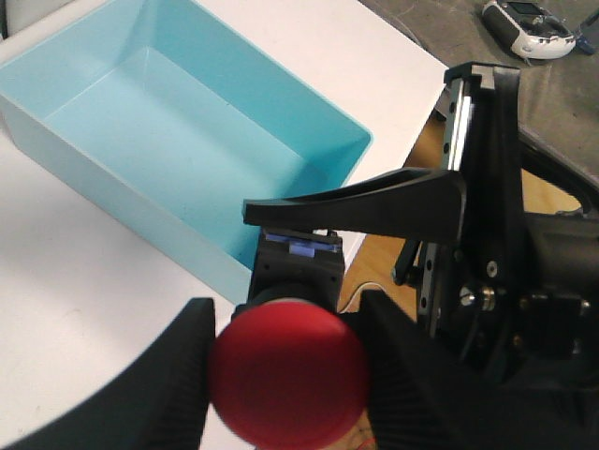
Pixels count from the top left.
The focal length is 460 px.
Prompt: depth from camera for pixel (28, 40)
A rough figure will do.
Response: ~54 cm

Prompt: Calculate the distance from pixel (137, 386) to pixel (528, 373). A rough figure will do.
Response: ~13 cm

Prompt: Tell me the distance from the viewpoint to pixel (138, 159). A rough figure will do.
Response: ~52 cm

Prompt: What's the depth of pixel (137, 386) in this frame? A rough figure will do.
Response: ~8 cm

Prompt: Give me the range from the camera to pixel (216, 237). A rough figure will do.
Response: ~51 cm

Prompt: please estimate depth for pixel (528, 373)
A rough figure will do.
Response: ~15 cm

Prompt: Work out how far pixel (28, 40) is from pixel (216, 237). A rough figure will do.
Response: ~32 cm

Prompt: Find the depth of pixel (170, 134). A rough figure will do.
Response: ~55 cm

